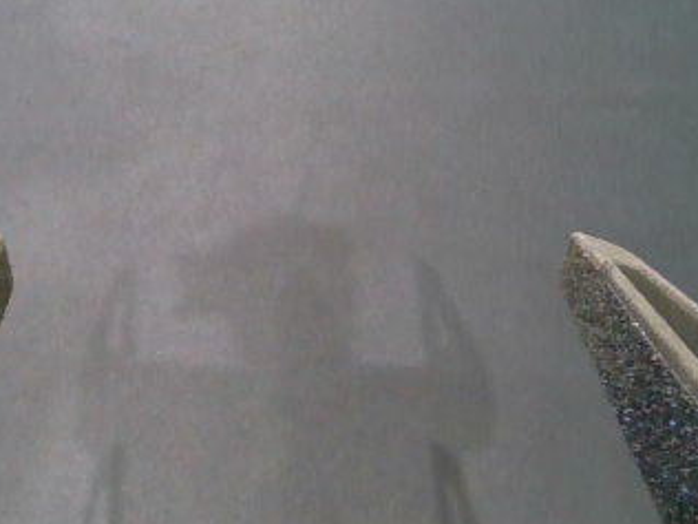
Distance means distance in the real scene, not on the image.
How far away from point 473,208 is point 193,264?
0.101m

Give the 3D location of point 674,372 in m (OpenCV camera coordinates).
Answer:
(0.041, 0.014, 0.101)

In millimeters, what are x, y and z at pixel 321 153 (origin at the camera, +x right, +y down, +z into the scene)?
(-11, -40, 268)

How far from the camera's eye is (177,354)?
0.749ft

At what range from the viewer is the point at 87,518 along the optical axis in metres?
0.203

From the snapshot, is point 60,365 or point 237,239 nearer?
point 60,365

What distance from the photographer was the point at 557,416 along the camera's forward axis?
0.237 meters

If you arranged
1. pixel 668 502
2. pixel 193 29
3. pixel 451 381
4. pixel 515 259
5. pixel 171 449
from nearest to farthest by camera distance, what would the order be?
pixel 668 502 → pixel 171 449 → pixel 451 381 → pixel 515 259 → pixel 193 29

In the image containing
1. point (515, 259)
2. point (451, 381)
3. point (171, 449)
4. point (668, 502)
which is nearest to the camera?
point (668, 502)

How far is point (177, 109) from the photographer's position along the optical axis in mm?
268

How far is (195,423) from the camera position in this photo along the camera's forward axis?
0.220 metres

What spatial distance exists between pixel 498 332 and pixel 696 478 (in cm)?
15.1

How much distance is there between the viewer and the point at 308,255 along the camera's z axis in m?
0.249

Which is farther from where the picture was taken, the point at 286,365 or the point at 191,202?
the point at 191,202

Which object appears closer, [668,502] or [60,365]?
[668,502]

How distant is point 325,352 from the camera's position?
23.5cm

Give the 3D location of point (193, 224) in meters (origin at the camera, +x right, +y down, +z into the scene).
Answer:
(-0.055, -0.013, 0.249)

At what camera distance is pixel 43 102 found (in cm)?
26.3

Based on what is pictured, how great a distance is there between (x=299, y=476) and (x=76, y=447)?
0.229ft

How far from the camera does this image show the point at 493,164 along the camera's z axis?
275 millimetres

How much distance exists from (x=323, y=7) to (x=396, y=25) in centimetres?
3.0

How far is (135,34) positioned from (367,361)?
16.0 centimetres
